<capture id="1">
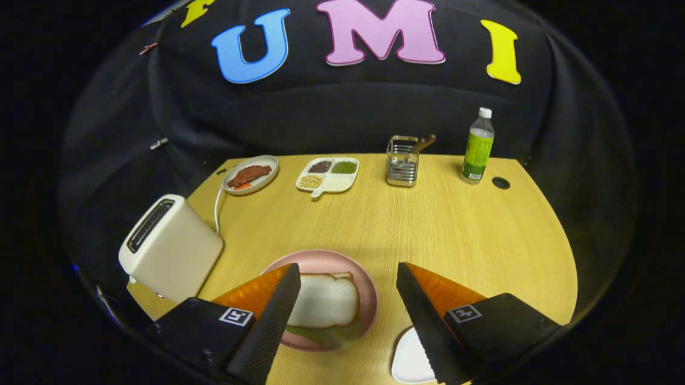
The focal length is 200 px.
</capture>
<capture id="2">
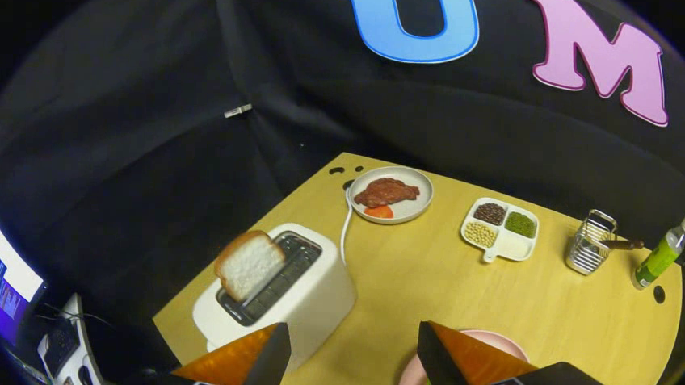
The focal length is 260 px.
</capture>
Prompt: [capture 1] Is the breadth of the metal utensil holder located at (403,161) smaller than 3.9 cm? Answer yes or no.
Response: No

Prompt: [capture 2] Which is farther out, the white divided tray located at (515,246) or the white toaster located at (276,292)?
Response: The white divided tray

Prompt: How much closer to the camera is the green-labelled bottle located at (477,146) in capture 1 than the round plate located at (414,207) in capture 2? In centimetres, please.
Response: 22.4 cm

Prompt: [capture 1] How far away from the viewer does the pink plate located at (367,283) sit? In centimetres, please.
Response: 26.7 cm

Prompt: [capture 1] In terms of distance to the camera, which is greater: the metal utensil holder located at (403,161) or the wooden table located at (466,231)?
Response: The metal utensil holder

